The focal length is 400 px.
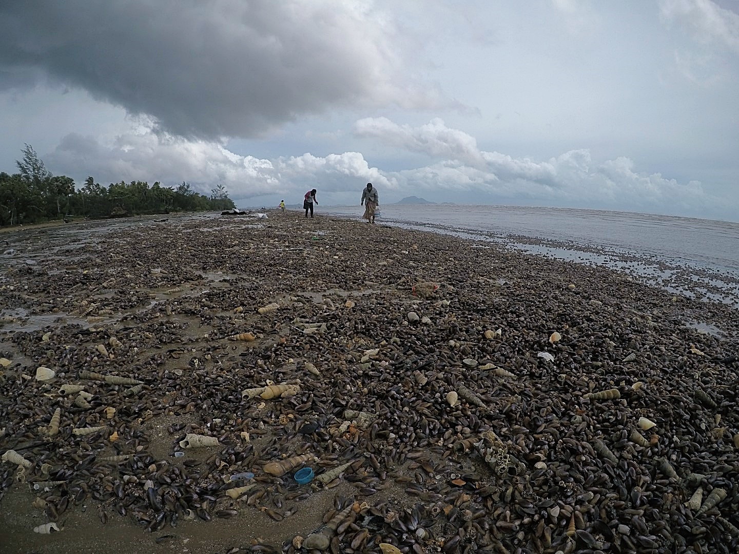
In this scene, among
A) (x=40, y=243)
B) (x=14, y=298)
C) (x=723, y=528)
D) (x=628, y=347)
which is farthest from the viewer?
(x=40, y=243)

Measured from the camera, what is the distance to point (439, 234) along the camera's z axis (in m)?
26.8

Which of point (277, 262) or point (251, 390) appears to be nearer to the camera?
point (251, 390)

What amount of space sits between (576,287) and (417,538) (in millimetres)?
10000

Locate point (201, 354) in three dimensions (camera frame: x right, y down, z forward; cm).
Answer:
(-269, 124, 634)

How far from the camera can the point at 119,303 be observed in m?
8.65

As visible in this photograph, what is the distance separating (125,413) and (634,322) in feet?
29.3

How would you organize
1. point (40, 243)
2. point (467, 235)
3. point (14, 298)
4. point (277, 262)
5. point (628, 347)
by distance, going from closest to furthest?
point (628, 347) → point (14, 298) → point (277, 262) → point (40, 243) → point (467, 235)

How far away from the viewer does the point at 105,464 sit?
3924mm

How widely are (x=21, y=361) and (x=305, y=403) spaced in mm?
4692

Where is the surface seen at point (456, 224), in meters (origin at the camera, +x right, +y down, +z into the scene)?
(8.65, -5.23, 39.31)

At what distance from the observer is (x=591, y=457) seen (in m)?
4.16

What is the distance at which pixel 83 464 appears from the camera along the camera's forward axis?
12.8 feet

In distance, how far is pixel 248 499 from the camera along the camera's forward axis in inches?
141

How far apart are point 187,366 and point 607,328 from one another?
24.1ft

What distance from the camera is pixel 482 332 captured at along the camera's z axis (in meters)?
7.12

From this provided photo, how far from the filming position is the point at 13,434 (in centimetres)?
433

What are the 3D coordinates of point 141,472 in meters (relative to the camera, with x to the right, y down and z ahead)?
(-2.22, 1.90, 3.85)

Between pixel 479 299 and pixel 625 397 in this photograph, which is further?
pixel 479 299

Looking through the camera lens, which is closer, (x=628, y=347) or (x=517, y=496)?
(x=517, y=496)

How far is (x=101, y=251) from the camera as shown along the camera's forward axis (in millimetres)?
15953

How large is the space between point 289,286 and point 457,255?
27.7ft

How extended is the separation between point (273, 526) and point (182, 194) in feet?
211
